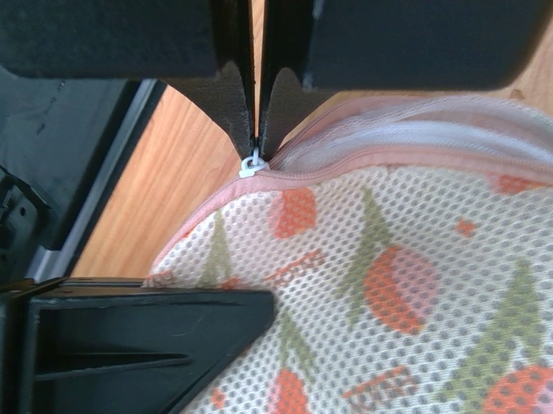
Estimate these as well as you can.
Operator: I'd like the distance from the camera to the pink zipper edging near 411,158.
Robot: 13.6 cm
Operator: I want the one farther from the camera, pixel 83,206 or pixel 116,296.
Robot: pixel 83,206
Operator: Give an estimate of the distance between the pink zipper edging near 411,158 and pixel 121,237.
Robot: 16.9 cm
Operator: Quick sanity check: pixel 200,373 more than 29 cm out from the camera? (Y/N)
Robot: N
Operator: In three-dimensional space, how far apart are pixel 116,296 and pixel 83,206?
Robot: 14.3 cm
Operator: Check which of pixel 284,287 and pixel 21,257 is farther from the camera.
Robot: pixel 21,257
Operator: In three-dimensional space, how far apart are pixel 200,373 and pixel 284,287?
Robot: 4.2 cm
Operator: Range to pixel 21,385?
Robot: 10.5 cm
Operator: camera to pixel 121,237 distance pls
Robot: 22.0 cm
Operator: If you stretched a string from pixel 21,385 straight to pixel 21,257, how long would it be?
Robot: 17.3 cm
